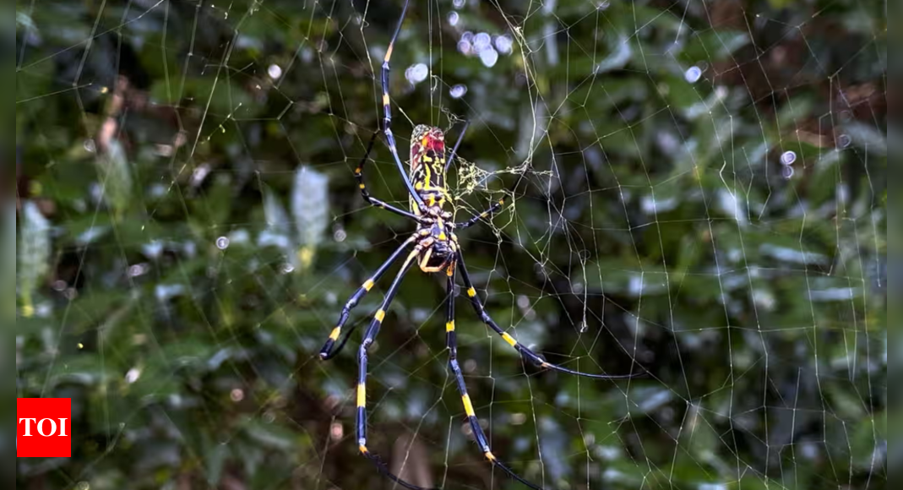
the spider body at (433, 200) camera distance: 0.13 m
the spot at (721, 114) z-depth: 0.14 m
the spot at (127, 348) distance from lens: 0.13 m
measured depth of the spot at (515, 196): 0.14 m
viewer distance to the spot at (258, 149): 0.14 m
